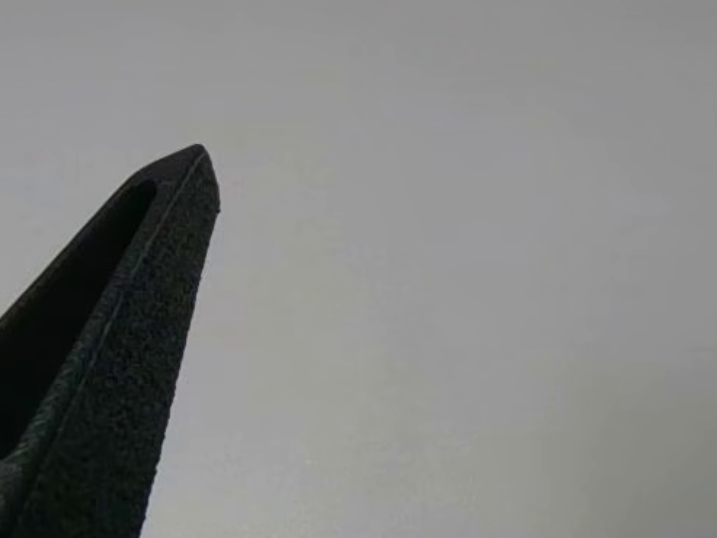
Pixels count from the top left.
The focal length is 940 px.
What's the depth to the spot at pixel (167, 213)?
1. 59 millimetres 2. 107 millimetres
2
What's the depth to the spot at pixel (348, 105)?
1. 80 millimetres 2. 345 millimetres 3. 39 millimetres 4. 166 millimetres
2
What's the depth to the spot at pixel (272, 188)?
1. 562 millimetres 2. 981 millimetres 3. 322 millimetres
3
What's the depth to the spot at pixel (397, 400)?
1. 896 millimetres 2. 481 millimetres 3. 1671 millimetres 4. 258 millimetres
4
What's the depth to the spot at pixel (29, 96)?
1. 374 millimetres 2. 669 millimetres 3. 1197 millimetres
1
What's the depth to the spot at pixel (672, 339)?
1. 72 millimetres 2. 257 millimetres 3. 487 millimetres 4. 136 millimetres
2
